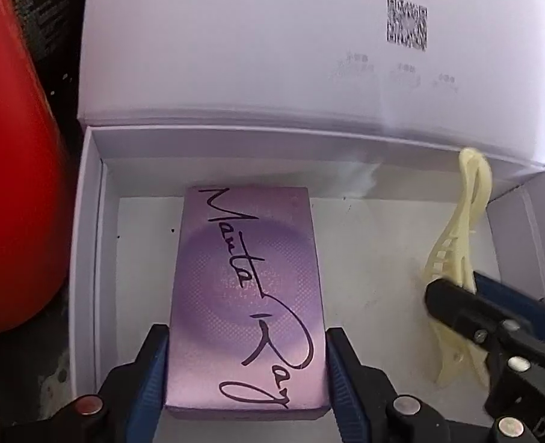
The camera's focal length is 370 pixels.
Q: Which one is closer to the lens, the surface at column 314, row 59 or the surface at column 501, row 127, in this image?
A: The surface at column 314, row 59
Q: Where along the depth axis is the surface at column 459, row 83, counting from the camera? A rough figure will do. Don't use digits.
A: Thirteen centimetres
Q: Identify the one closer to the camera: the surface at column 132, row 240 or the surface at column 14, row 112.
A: The surface at column 14, row 112
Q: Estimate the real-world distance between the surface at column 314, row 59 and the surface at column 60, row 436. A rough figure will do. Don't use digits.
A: Thirteen centimetres
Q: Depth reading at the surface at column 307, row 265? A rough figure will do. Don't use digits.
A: Thirteen centimetres
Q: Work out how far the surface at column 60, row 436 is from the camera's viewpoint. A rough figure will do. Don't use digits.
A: Six centimetres
